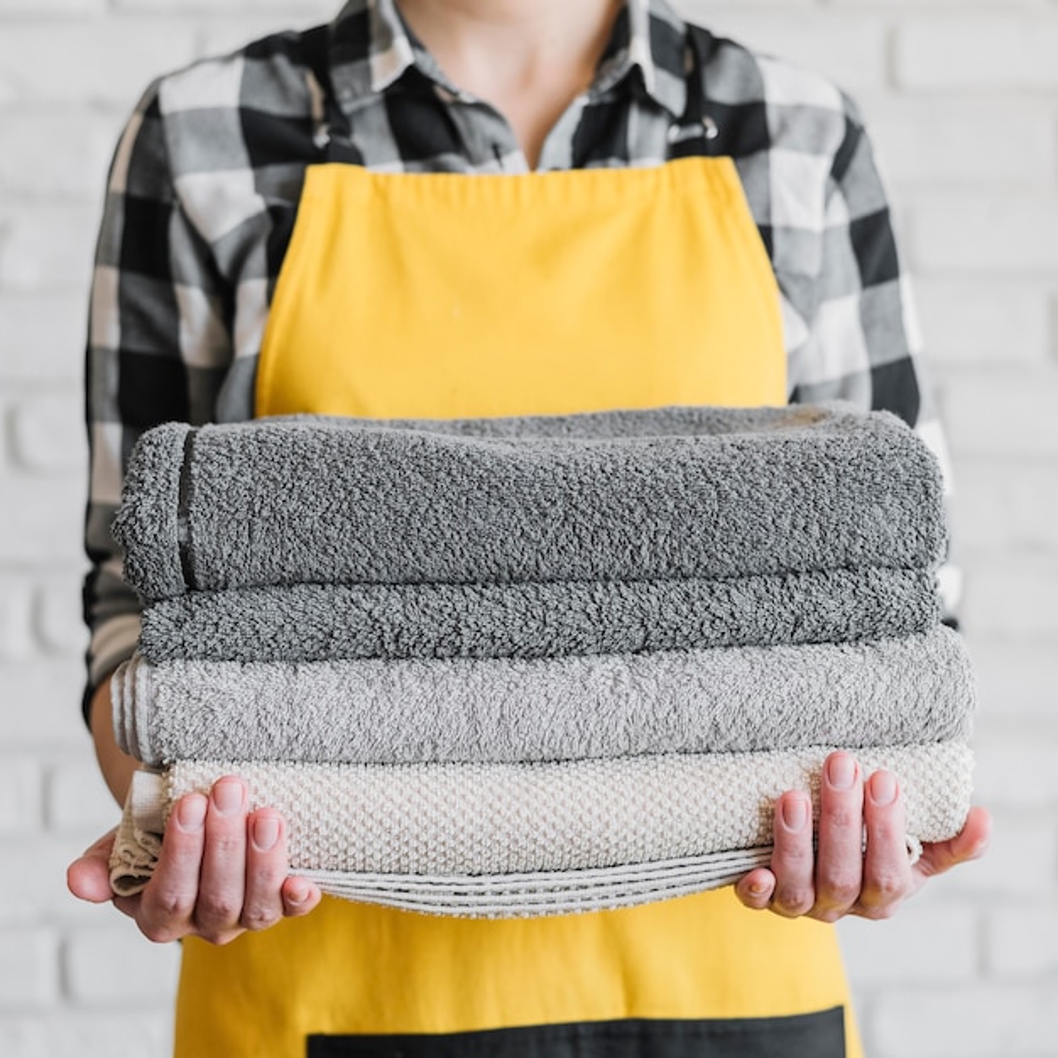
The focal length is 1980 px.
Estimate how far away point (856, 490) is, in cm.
89.1
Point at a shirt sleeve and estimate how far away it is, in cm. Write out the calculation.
Position in the image: (139, 354)
Opposite edges: (88, 698), (154, 85)
Size in pixels = √((154 − 88)² + (698 − 85)²) = 617 px
Real size ≈ 36.1 cm
Depth = focal length × real size / size in pixels = 1980 × 36.1 / 617 = 115.8 cm
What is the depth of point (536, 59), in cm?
115.4
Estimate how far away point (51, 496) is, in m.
1.494
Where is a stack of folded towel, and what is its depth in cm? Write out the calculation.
Position in the image: (538, 641)
Opposite edges: (119, 675), (950, 634)
Size in pixels = √((950 − 119)² + (675 − 634)²) = 832 px
Real size ≈ 37.7 cm
Depth = focal length × real size / size in pixels = 1980 × 37.7 / 832 = 89.7 cm
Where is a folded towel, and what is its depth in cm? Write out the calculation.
Position in the image: (538, 817)
Opposite edges: (119, 837), (970, 783)
Size in pixels = √((970 − 119)² + (837 − 783)²) = 853 px
Real size ≈ 39.0 cm
Depth = focal length × real size / size in pixels = 1980 × 39.0 / 853 = 90.5 cm
